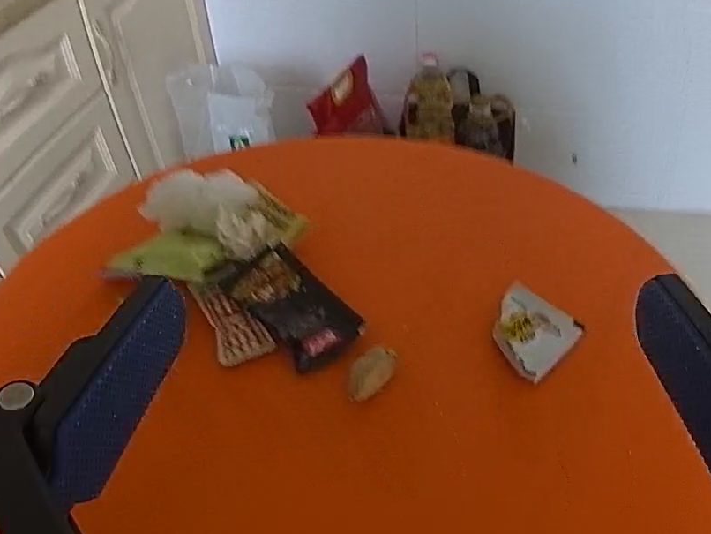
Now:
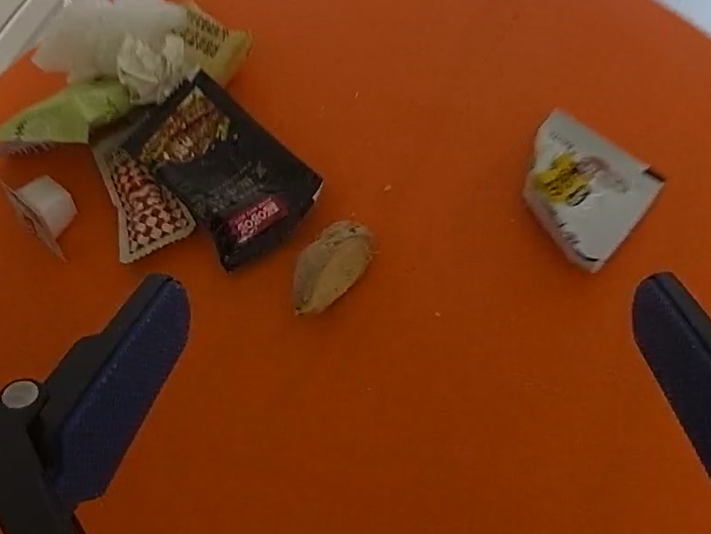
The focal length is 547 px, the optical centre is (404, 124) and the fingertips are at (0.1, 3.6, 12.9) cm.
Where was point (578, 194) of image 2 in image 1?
[527, 336]
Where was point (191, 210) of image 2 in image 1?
[272, 334]
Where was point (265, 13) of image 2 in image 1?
[319, 202]
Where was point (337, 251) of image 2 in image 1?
[377, 363]
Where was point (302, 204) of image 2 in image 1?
[351, 335]
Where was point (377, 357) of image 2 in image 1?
[400, 428]
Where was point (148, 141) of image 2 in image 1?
[237, 284]
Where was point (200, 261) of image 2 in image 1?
[280, 368]
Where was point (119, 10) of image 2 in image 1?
[215, 186]
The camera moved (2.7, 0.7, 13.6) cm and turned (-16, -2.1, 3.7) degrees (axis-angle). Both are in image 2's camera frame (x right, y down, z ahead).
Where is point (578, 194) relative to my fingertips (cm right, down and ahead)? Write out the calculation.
Match in image 1: (527, 336)
Lens distortion: too large to triangulate
Depth ≈ 21.2 cm
Right of the camera ≈ 7.0 cm
Down from the camera ≈ 2.8 cm
From the fingertips = (right, down, depth) − fingertips = (7.0, 2.8, 21.2) − (0.1, 3.6, 12.9) = (6.9, -0.8, 8.3) cm
Would closing now pinch that exact spot? no
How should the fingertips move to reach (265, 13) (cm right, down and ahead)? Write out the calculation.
Match in image 1: (319, 202)
Lens distortion: small
Corrected for the turn = (319, 202) rotated by (16, 2.1, -3.7) degrees = (340, 53)
Parallax in x = 340 − 265 = 75 px
Pixels from centre = 340 − 404 = -64 px
Depth = (focal length × move right − pixels from centre × move ahead) ÷ parallax = (547 × 2.7 − (-64) × 13.6) ÷ 75 = (1476.9 − (-870.4)) ÷ 75 = 2347.3 ÷ 75 = 31.3 cm
Right of the camera ≈ -8.3 cm
Down from the camera ≈ -6.6 cm
From the fingertips = (right, down, depth) − fingertips = (-8.3, -6.6, 31.3) − (0.1, 3.6, 12.9) = (-8.4, -10.2, 18.4) cm
Would closing now pinch that exact spot? no
